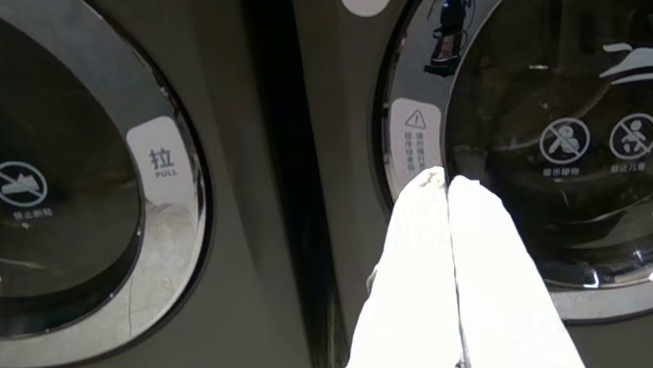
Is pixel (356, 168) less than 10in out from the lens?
nope
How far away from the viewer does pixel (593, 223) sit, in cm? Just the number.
68.7
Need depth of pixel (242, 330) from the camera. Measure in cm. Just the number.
79.5
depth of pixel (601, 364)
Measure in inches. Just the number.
31.4
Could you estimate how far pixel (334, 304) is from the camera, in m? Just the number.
0.912
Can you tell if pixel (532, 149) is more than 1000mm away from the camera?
nope
